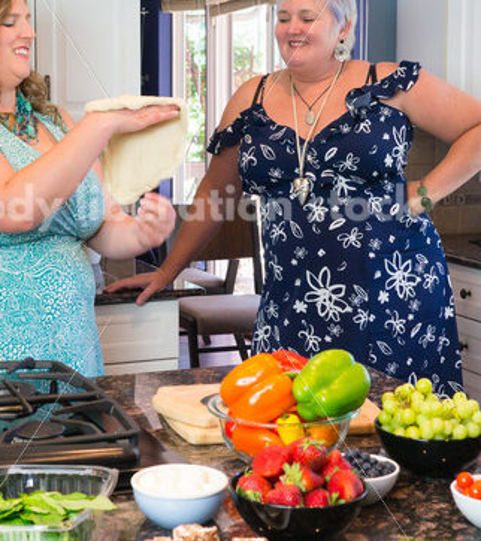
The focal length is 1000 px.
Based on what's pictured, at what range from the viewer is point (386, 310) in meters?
2.50

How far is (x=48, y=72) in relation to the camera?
3044 mm

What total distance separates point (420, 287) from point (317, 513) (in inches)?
58.4

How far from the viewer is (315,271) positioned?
2.50m

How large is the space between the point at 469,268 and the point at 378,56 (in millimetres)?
1235

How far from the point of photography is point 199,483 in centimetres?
123

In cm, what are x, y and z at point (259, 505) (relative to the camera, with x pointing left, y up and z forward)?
(-2, -26, 113)

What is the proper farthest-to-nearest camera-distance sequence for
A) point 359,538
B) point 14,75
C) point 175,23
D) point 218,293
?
point 175,23, point 218,293, point 14,75, point 359,538

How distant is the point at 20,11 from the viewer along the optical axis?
1922 millimetres

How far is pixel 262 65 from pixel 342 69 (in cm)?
478

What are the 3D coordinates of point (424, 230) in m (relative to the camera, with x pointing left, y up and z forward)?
(-0.47, 0.10, 2.58)

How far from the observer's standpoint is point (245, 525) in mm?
1237

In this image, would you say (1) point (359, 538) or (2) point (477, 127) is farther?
(2) point (477, 127)

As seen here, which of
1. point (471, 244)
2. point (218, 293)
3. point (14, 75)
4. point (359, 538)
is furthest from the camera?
point (218, 293)

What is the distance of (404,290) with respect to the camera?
8.27ft

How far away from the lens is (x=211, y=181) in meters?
2.71

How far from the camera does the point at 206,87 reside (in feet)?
25.6

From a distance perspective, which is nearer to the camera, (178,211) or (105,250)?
(105,250)

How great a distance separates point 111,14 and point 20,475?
2.17 m

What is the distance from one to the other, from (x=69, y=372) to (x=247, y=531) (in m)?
0.56

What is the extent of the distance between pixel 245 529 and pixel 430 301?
1436 millimetres

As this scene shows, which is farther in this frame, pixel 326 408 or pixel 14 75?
pixel 14 75

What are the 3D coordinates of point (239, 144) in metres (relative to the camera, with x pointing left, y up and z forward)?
(0.00, 0.33, 2.62)
